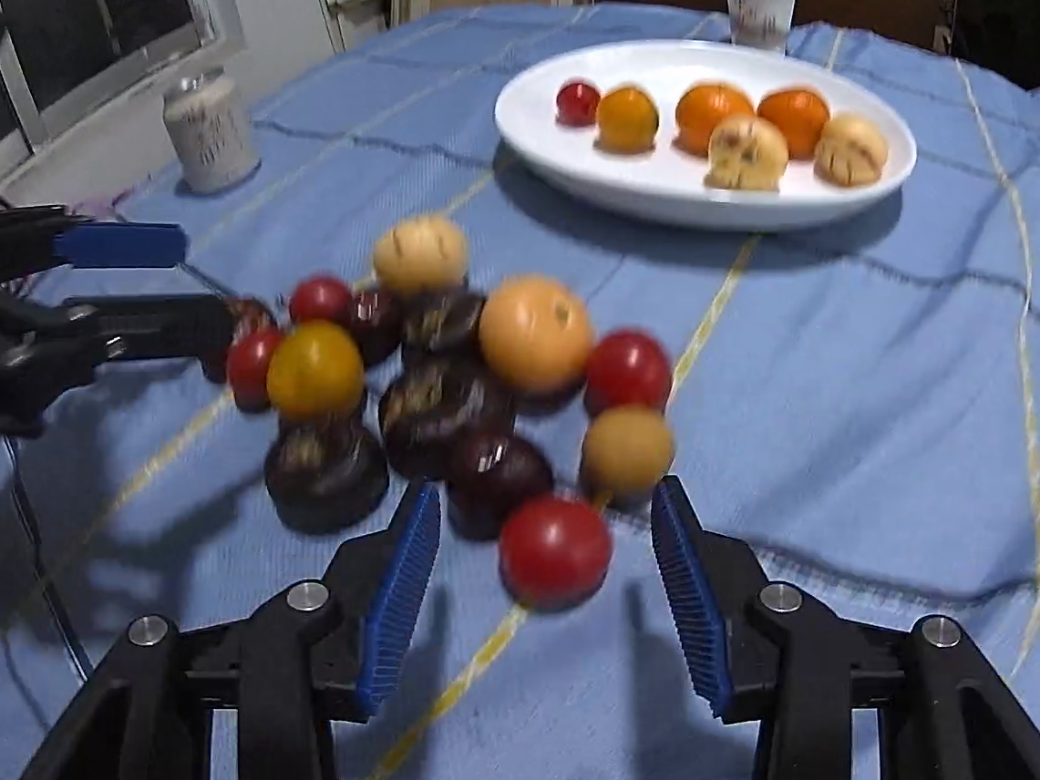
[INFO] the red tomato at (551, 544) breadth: 0.03m
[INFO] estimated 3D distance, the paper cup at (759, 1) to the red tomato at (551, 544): 0.49m
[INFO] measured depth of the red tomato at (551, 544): 0.14m
